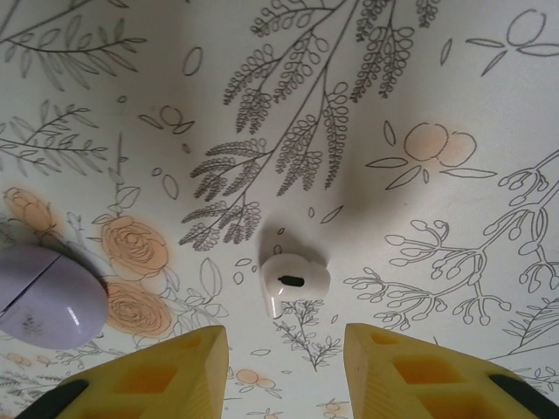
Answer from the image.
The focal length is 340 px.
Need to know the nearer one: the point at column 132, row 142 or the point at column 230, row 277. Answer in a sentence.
Between the point at column 230, row 277 and the point at column 132, row 142, the nearer to the camera turns out to be the point at column 132, row 142.
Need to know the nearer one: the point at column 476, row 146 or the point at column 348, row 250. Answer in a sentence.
Between the point at column 348, row 250 and the point at column 476, row 146, the nearer to the camera turns out to be the point at column 476, row 146.
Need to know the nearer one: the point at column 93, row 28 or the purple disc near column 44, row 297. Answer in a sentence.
Between the purple disc near column 44, row 297 and the point at column 93, row 28, the nearer to the camera turns out to be the point at column 93, row 28.
